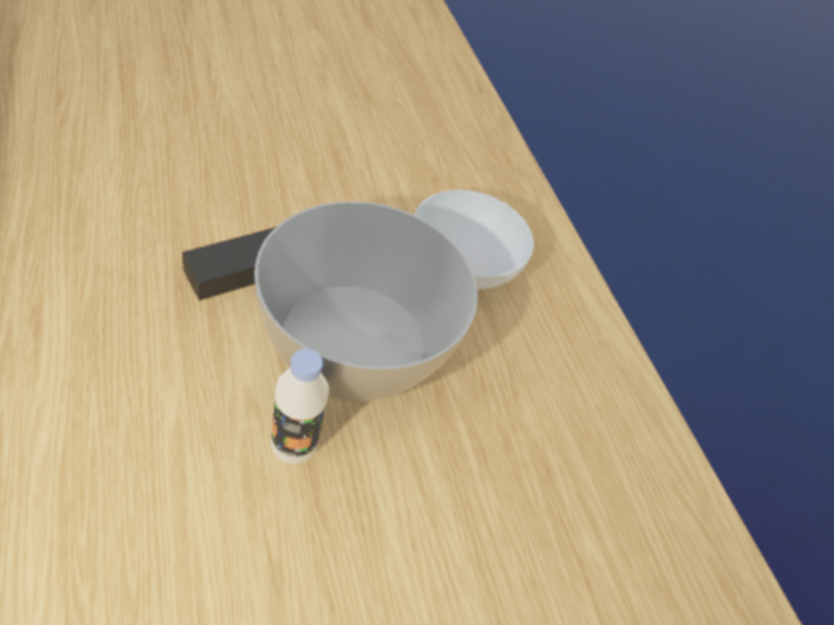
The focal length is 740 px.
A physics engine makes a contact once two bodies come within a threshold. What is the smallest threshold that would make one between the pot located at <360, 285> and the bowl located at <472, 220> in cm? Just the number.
2.1
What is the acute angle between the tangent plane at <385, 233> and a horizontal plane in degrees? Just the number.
78
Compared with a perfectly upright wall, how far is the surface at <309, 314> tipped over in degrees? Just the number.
90
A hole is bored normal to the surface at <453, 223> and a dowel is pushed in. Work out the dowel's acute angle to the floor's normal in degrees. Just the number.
40
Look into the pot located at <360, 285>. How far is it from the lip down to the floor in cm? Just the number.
11.7
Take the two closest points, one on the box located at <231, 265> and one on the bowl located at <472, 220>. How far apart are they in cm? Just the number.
15.9
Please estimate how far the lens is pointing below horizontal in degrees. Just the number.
48
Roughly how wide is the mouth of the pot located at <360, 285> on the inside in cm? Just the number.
25.0
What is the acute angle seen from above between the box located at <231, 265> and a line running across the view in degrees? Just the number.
32
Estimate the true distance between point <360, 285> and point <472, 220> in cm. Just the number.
21.3
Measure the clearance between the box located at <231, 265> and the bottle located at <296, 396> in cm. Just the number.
20.5
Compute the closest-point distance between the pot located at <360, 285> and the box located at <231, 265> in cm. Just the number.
2.4
